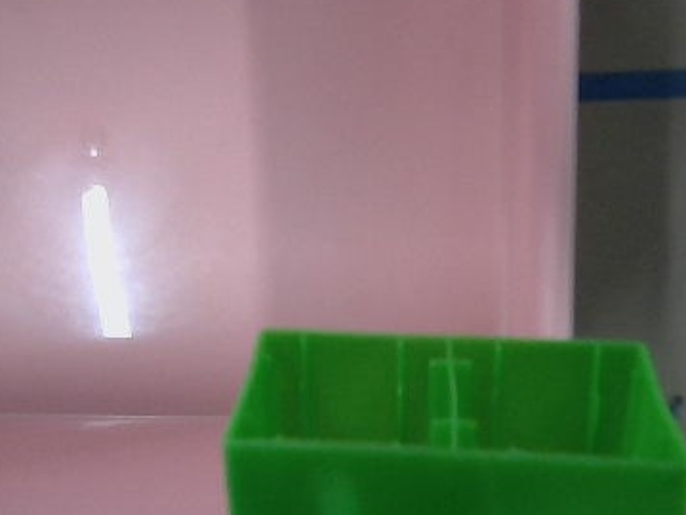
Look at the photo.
Distance of the spot at [349, 500] relative to the spot at [225, 16] (inches)? Leave out the unit.
=> 9
What's the 3D distance the spot at [645, 502] to the spot at [94, 241] (inches)? Leave out the unit.
=> 10
How much farther off is the spot at [94, 241] than the spot at [349, 500] (inches)? Leave out the unit.
=> 9
Which one's nearer, the spot at [645, 502] or the spot at [467, 60]?
=> spot at [645, 502]
Could you check which is nearer to the camera, the spot at [309, 510] or the spot at [31, 329]?
=> spot at [309, 510]
i need the depth for the spot at [225, 16]
Give it in inches. Leave out the unit.
=> 13
